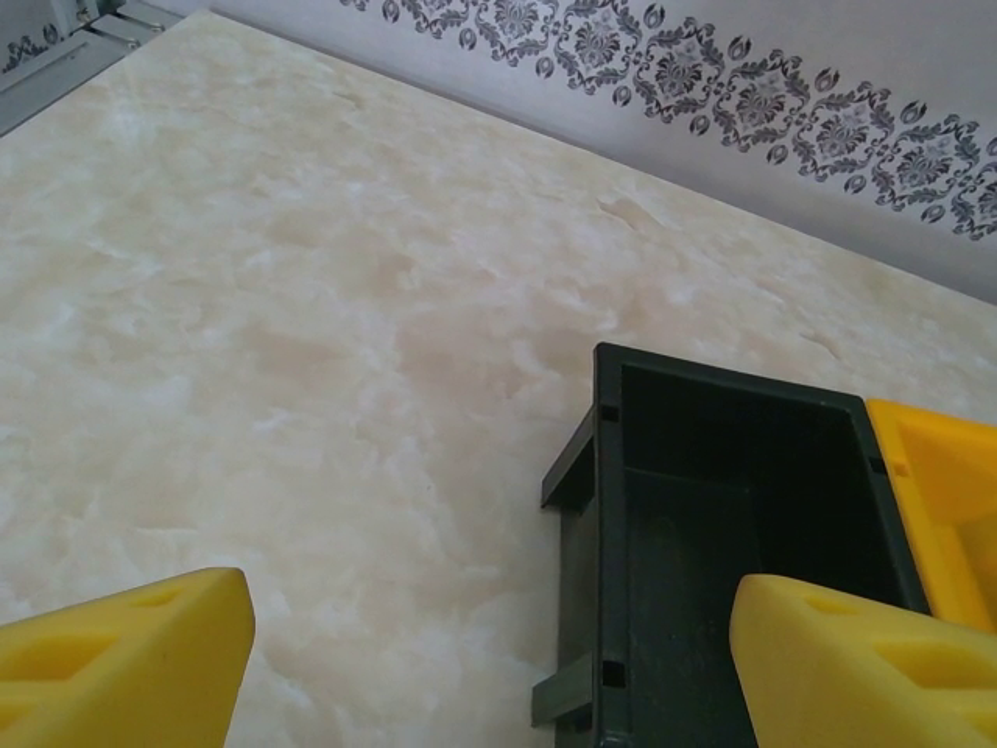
Prompt: Should the gripper move right or left so that it ends up farther from the black plastic bin at <701, 476>?
Response: left

Prompt: Is a rightward move of the yellow bin at <940, 458> required to bring it in line with the stationary gripper?
Response: no

